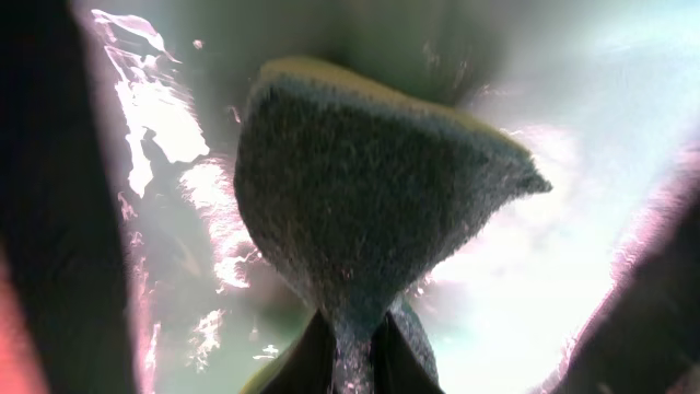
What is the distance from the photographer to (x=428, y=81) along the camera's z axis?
93 mm

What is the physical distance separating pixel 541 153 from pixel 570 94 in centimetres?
1.9

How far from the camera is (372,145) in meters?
0.08

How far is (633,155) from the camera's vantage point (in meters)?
0.11

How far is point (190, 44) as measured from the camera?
0.283ft

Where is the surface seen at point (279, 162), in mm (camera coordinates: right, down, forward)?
(-17, -8, 82)

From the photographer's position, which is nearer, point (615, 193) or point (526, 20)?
point (526, 20)

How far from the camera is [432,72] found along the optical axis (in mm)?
93

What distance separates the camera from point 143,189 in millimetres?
105

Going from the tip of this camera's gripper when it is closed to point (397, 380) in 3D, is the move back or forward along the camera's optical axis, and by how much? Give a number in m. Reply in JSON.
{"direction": "back", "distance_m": 0.037}

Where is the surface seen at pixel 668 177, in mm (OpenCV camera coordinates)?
(107, -7, 118)

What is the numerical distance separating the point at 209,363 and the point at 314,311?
0.09 metres

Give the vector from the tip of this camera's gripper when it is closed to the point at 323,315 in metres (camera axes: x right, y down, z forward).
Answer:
(-0.006, -0.006, -0.012)

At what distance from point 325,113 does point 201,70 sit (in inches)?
1.47

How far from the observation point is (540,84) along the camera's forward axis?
0.327 ft

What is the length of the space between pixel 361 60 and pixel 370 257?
4.8cm

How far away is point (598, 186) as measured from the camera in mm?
118

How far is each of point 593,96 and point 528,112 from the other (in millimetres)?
19

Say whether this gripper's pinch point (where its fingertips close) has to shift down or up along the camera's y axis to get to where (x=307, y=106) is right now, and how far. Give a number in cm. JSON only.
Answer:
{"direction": "up", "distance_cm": 5.3}

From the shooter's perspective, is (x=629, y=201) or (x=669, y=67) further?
(x=629, y=201)

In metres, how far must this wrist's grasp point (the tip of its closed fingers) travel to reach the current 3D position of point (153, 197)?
0.07

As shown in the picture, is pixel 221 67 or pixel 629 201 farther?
pixel 629 201

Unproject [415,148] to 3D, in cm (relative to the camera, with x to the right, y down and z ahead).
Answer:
(1.4, -1.1, 8.0)

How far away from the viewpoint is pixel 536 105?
103mm

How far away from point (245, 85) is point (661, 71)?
0.12 metres
